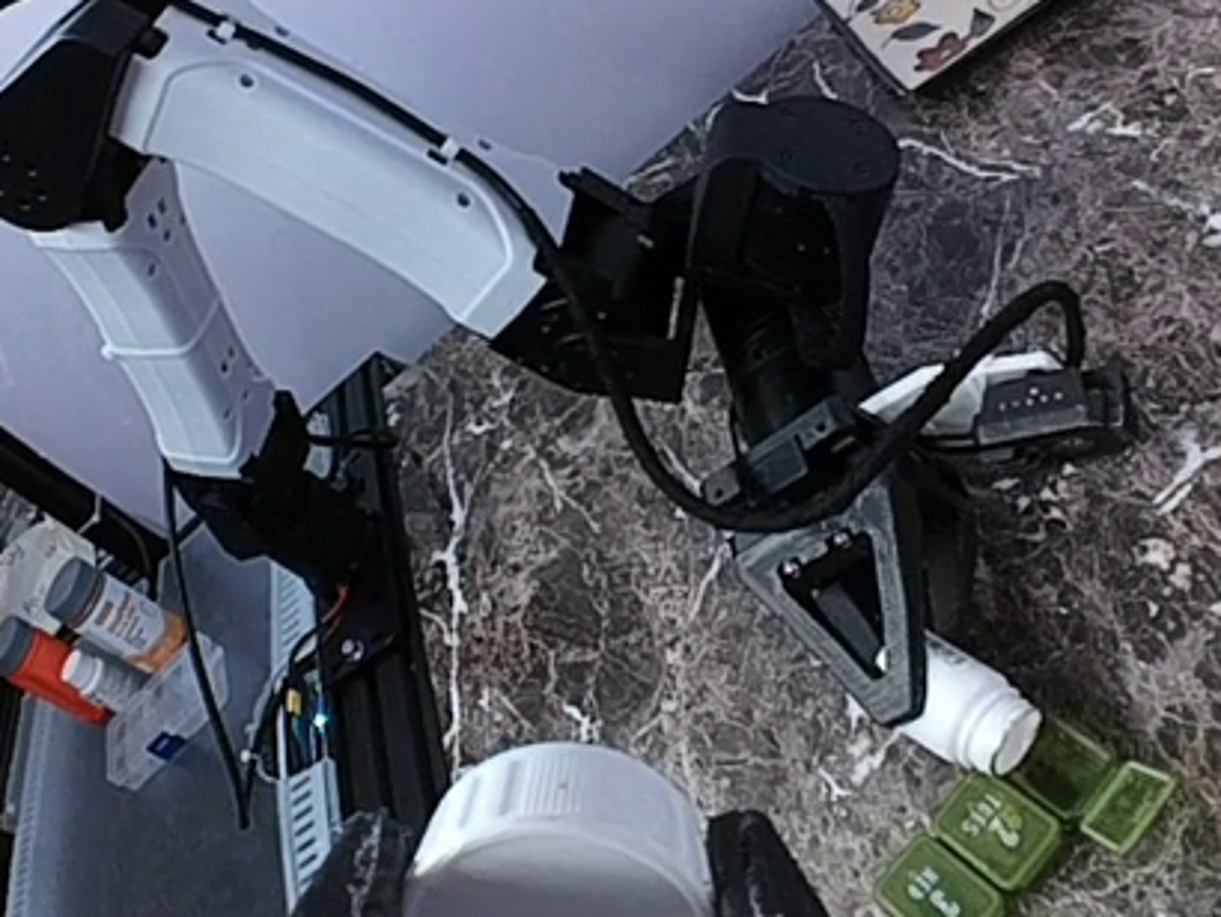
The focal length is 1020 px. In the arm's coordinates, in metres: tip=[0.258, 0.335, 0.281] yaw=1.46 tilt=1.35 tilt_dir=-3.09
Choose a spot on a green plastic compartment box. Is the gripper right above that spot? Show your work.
Green plastic compartment box: pixel (927, 891)
Going straight down, the gripper lands at: (556, 859)
Gap right in the image ≈ -0.037 m, ignoring height (the point only appears right of the landing spot because of the viewpoint)
Gap up in the image ≈ 0.060 m, ignoring height (the point only appears below the landing spot because of the viewpoint)
Image right, in the arm's axes = (cos(yaw), sin(yaw)) = (cos(1.46), sin(1.46)) = (0.111, 0.994)
Image up, in the arm's axes = (-sin(yaw), cos(yaw)) = (-0.994, 0.111)
Move = gap right × image right + gap up × image up = -0.037 × (0.111, 0.994) + 0.060 × (-0.994, 0.111) = (-0.064, -0.030) m
Target = tip + move = (0.258, 0.335) + (-0.064, -0.030) = (0.194, 0.305) m
Distance to move = √((-0.064)² + (-0.030)²) = 0.071 m
Lined up (within 0.02 m)? 0.071 ≥ 0.02, so no
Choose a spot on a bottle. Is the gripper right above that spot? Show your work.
Bottle: pixel (975, 724)
Going straight down, the gripper lands at: (556, 859)
Gap right in the image ≈ -0.002 m
Gap up in the image ≈ 0.099 m
Image right, in the arm's axes = (cos(yaw), sin(yaw)) = (cos(1.46), sin(1.46)) = (0.111, 0.994)
Image up, in the arm's axes = (-sin(yaw), cos(yaw)) = (-0.994, 0.111)
Move = gap right × image right + gap up × image up = -0.002 × (0.111, 0.994) + 0.099 × (-0.994, 0.111) = (-0.099, 0.009) m
Target = tip + move = (0.258, 0.335) + (-0.099, 0.009) = (0.159, 0.344) m
Distance to move = √((-0.099)² + 0.009²) = 0.099 m
Lined up (within 0.02 m)? 0.099 ≥ 0.02, so no
